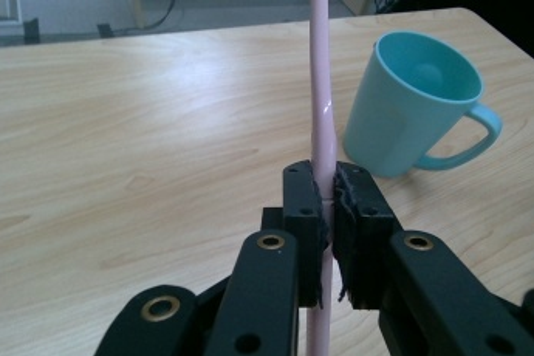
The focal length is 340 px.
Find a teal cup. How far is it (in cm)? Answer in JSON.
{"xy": [395, 95], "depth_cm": 24.3}
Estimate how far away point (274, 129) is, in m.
0.324
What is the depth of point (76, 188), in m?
0.247
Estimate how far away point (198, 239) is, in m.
0.243
